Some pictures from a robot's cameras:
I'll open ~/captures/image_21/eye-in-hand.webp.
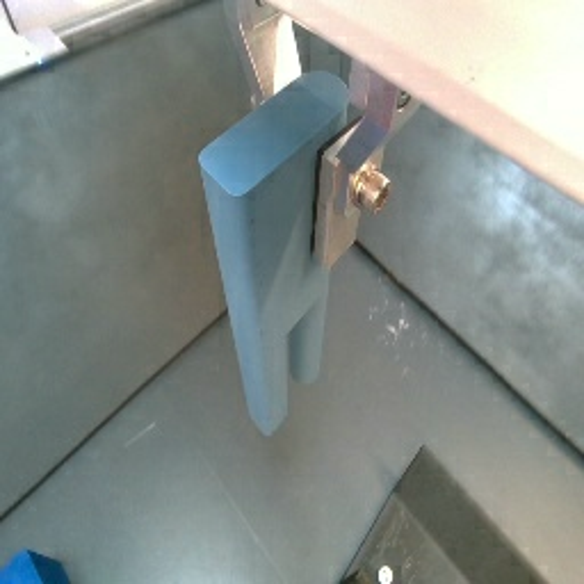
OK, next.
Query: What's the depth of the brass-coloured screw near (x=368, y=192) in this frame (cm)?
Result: 12.1
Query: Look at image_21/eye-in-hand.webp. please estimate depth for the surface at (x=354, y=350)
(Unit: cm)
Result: 37.2
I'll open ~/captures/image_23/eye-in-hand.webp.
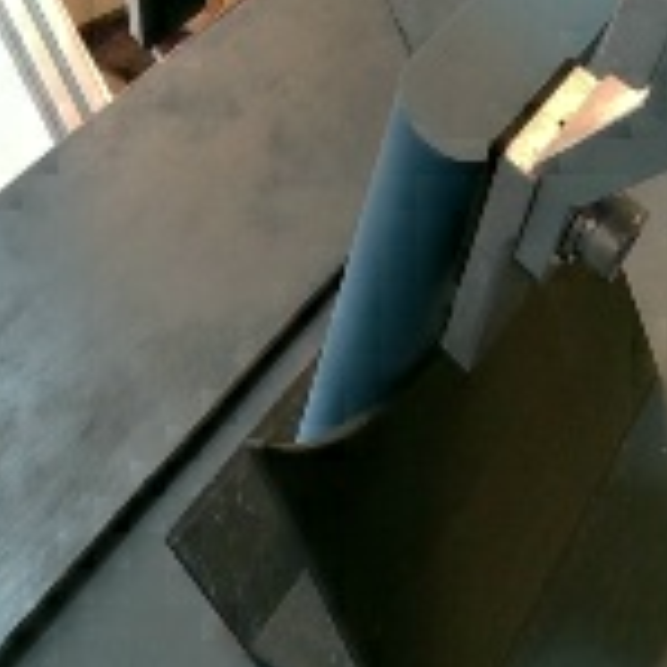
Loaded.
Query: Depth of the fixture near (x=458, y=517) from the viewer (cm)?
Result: 17.1
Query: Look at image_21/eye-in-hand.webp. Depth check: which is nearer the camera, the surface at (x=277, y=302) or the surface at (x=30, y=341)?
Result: surface at (x=277, y=302)
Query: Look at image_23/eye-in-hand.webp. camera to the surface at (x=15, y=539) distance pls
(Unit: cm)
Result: 33.7
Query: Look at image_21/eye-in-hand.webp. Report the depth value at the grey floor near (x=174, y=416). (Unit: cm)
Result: 32.8
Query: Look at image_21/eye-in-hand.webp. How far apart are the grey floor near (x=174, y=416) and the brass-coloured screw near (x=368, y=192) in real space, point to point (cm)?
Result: 26.8
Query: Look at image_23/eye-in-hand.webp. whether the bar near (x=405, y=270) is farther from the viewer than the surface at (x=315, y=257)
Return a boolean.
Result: False
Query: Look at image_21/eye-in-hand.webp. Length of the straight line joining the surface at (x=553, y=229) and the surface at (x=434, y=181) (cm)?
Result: 11.6
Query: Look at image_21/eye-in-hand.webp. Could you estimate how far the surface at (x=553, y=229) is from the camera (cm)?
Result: 34.1
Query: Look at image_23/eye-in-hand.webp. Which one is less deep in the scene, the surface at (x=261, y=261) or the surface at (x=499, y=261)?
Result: surface at (x=499, y=261)
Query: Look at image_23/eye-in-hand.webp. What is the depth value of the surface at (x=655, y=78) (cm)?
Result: 9.1
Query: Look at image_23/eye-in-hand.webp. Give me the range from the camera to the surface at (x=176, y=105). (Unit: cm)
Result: 49.2
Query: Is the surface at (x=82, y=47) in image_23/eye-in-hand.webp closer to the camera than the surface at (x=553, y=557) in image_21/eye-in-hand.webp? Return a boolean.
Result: False
